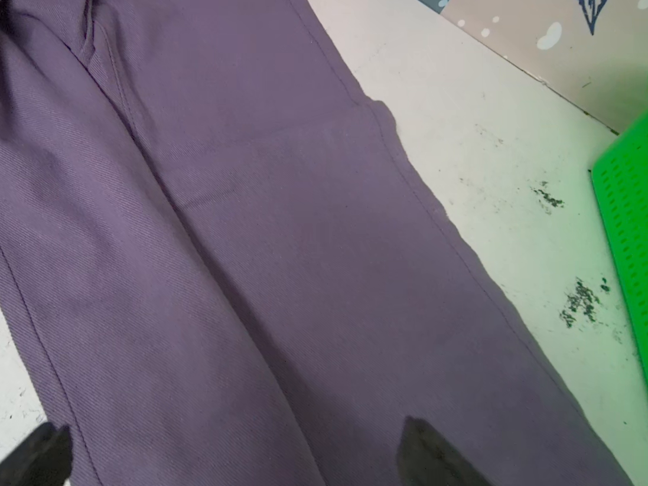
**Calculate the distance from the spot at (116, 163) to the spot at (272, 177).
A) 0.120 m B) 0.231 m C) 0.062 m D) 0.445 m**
A) 0.120 m

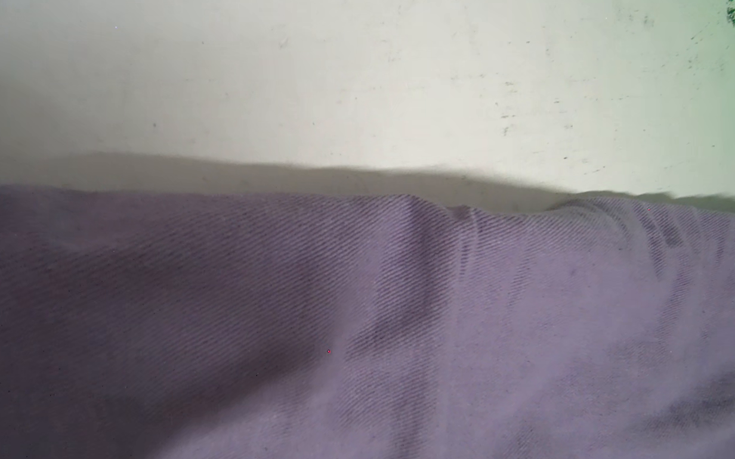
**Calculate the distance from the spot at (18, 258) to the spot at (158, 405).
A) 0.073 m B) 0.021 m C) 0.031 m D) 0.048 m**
D) 0.048 m

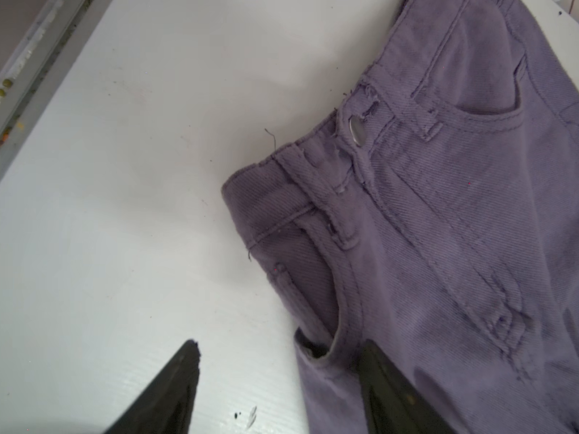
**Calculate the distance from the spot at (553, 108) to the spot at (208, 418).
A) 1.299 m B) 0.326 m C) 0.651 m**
B) 0.326 m

